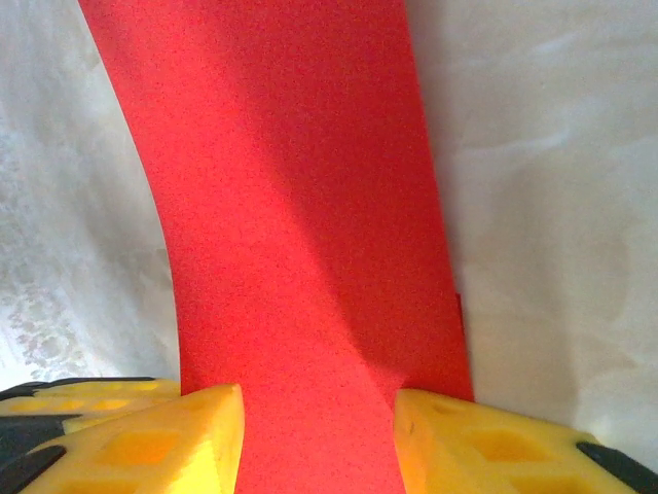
Distance (the curved red strip near column 297, row 206, pixel column 305, row 69) (centimetres): 2.8
pixel column 305, row 69 depth estimate (centimetres): 7.9
pixel column 470, row 358 vs pixel column 191, row 236 nearer camera: pixel column 470, row 358
depth of pixel column 271, row 422 (centimetres): 12.6
pixel column 191, row 236–pixel column 248, row 303 distance (centimetres): 2.8
pixel column 426, row 160 to pixel column 470, row 358 straight line (centimetres): 3.8
